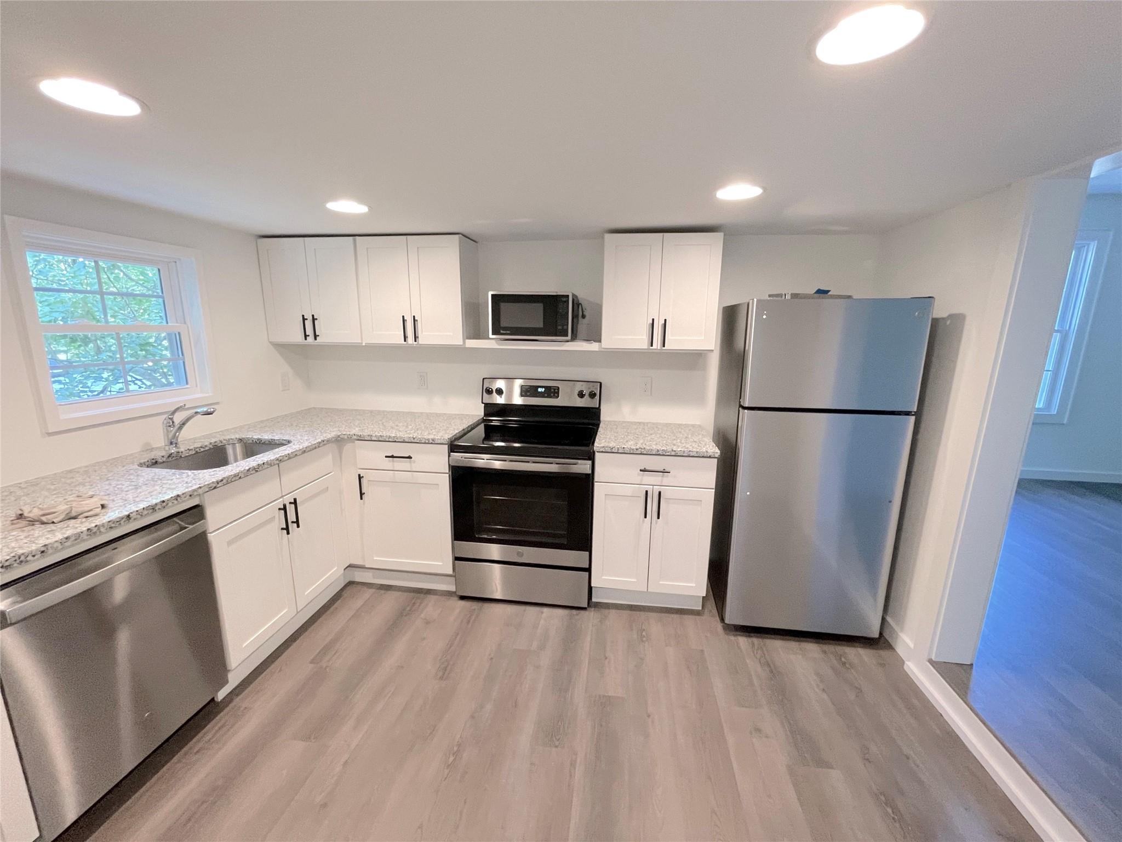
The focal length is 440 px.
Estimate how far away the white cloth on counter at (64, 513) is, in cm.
133.8
